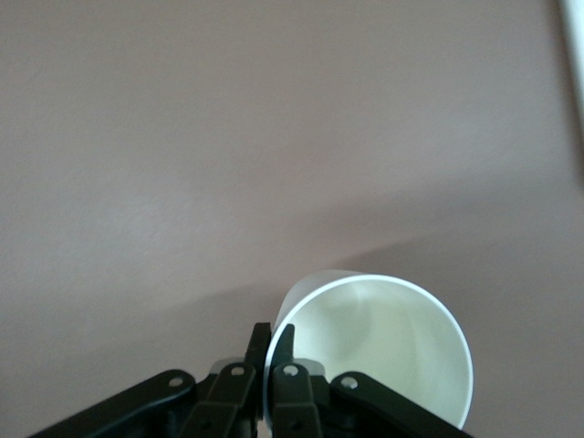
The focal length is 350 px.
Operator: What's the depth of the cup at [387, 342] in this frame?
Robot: approx. 19.4 centimetres
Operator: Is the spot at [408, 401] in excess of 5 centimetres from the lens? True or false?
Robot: true
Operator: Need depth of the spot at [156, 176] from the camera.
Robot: approx. 28.5 centimetres
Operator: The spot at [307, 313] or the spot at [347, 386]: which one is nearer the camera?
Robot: the spot at [347, 386]
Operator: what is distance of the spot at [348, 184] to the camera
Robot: approx. 29.2 centimetres
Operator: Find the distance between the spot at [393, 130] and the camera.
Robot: approx. 29.3 centimetres
